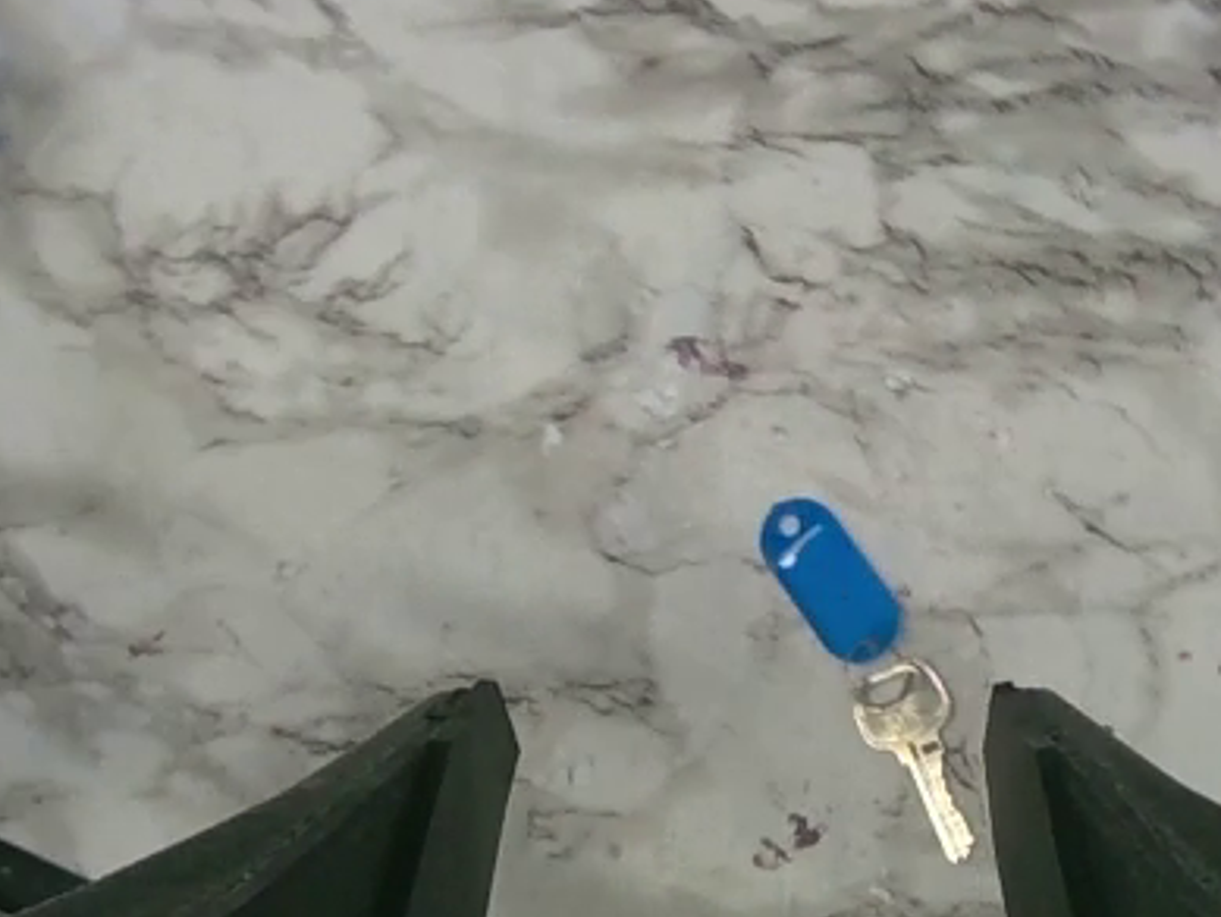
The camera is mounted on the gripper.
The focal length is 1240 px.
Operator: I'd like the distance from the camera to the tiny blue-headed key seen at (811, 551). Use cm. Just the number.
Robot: 32.7
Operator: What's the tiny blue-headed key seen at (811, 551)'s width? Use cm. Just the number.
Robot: 2.2
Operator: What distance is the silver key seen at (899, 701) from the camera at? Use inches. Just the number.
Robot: 12.6
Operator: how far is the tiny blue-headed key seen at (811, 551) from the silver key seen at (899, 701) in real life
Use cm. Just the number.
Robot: 4.6
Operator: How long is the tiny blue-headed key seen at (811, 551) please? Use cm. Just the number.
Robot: 4.7
